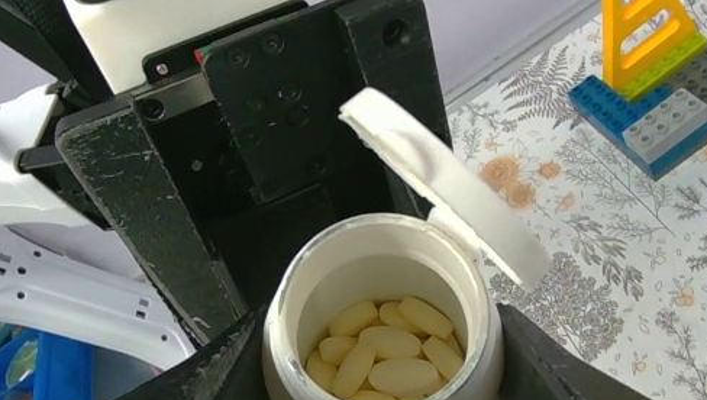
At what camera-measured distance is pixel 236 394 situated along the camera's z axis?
0.104 m

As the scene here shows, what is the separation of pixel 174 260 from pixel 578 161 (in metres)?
0.521

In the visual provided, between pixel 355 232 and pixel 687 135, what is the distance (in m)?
0.497

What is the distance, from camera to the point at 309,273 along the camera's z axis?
12.7 cm

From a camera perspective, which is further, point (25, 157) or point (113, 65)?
point (25, 157)

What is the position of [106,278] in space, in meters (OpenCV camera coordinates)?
(-0.196, 0.063, 0.506)

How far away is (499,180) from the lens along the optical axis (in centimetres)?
65.1

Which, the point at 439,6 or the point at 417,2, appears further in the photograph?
the point at 439,6

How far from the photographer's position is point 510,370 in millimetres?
118

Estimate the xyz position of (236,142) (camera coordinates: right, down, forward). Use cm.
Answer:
(-3.3, -1.6, 18.3)

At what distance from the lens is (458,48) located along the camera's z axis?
79.3 centimetres

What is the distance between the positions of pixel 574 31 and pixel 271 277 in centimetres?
62.0

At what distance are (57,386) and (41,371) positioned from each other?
0.086ft

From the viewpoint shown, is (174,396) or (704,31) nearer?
(174,396)

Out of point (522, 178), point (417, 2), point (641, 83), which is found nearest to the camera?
point (417, 2)

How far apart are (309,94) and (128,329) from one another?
1.247 ft

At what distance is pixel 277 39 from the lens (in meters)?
0.173

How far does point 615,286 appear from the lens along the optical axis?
0.522m

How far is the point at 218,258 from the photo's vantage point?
172mm

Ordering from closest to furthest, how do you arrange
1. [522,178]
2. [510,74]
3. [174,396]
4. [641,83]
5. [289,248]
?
[174,396] < [289,248] < [641,83] < [522,178] < [510,74]

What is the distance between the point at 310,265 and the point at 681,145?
507mm

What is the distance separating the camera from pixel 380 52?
0.170 metres

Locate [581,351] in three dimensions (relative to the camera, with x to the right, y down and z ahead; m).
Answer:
(0.191, 0.127, 0.508)
